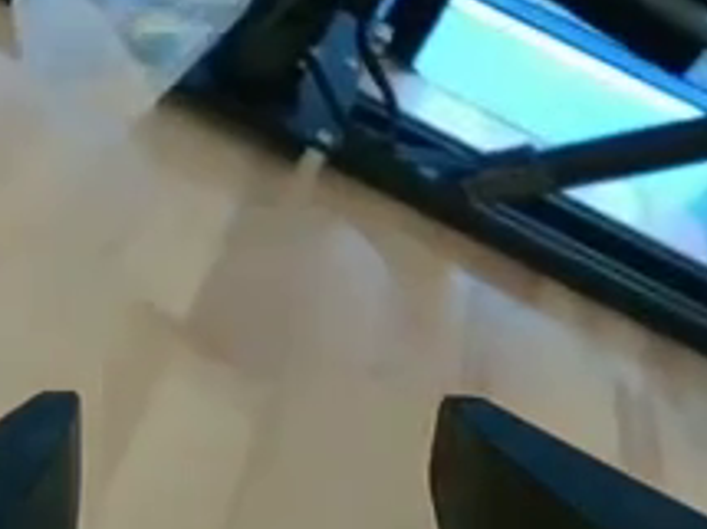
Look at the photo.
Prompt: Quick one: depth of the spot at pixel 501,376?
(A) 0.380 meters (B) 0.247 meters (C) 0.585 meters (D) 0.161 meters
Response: (C)

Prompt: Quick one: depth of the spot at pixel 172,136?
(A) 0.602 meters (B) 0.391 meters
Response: (A)

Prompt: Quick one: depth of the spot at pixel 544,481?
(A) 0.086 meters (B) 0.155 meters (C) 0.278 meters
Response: (A)

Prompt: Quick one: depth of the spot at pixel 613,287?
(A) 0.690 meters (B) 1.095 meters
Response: (A)

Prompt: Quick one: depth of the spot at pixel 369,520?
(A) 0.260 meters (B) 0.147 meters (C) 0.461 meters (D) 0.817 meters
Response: (C)

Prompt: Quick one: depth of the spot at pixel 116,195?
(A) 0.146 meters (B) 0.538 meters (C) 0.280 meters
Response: (B)

